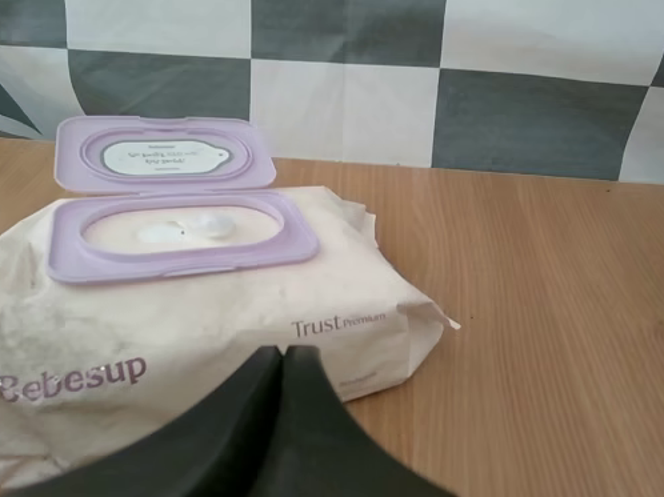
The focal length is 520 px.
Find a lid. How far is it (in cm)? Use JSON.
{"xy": [110, 153], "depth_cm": 27.0}
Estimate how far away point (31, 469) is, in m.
0.19
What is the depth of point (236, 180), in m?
0.28
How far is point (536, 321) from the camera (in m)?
0.29
